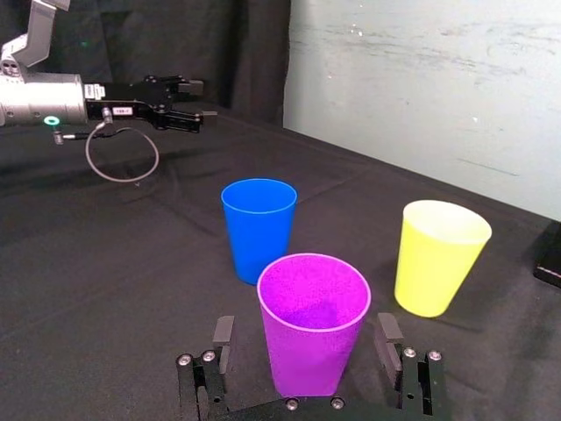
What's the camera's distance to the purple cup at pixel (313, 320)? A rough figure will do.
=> 25 cm
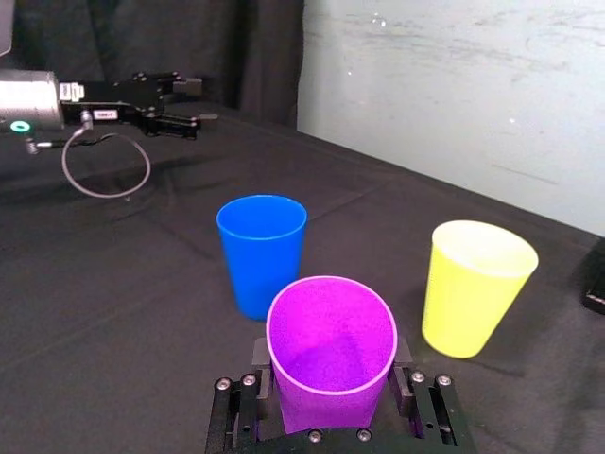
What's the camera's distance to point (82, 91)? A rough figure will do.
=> 37 cm
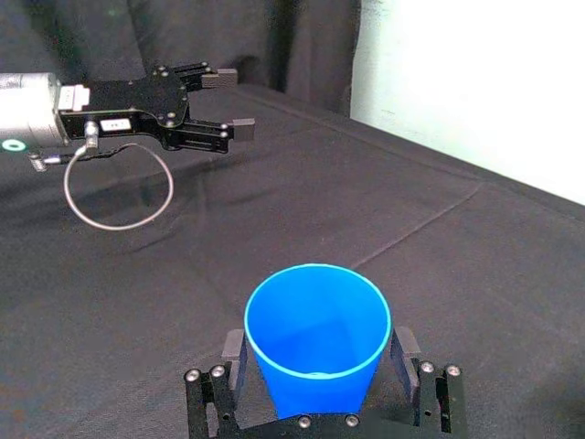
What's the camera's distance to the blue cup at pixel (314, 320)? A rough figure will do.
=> 20 cm
